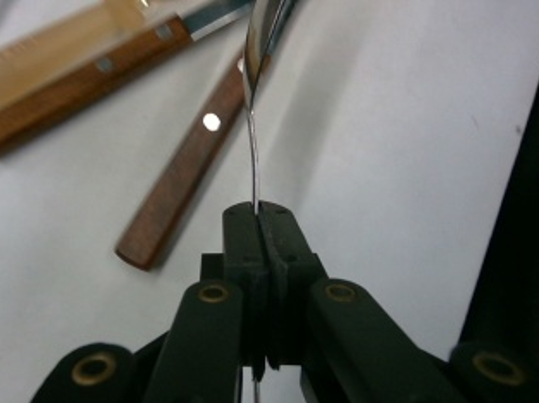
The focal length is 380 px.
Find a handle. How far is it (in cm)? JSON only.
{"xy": [12, 126], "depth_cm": 14.8}
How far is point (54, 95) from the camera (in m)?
0.149
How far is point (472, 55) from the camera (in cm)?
15.4
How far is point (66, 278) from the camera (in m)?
0.146
